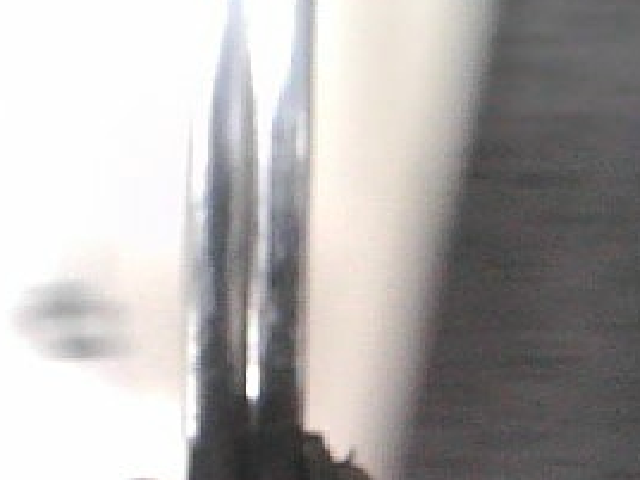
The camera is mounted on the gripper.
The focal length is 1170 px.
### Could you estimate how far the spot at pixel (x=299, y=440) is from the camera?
about 121 millimetres

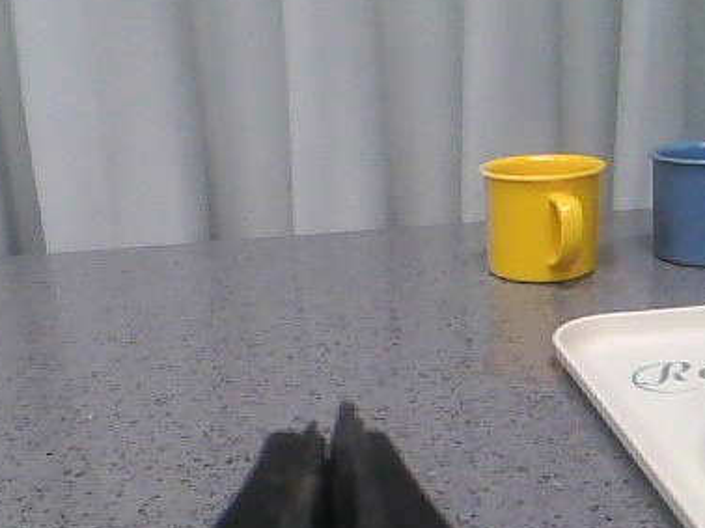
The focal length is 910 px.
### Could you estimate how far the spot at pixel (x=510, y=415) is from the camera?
about 386 millimetres

